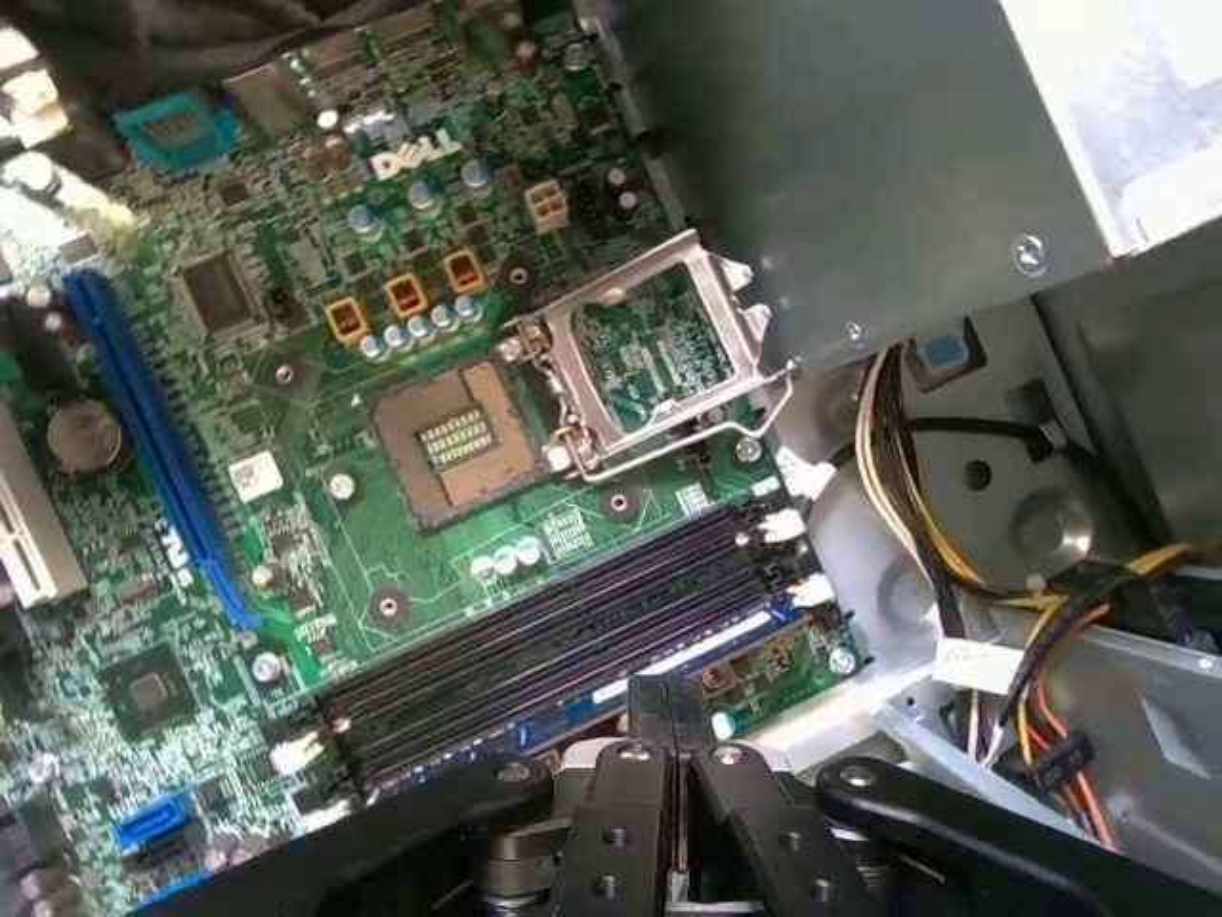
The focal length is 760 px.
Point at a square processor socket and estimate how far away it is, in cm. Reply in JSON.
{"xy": [451, 430], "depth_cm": 22.4}
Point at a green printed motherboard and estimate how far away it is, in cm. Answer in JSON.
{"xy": [319, 281], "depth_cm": 22.2}
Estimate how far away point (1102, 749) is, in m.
0.214
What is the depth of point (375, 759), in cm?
21.5
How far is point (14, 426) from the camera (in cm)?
21.0
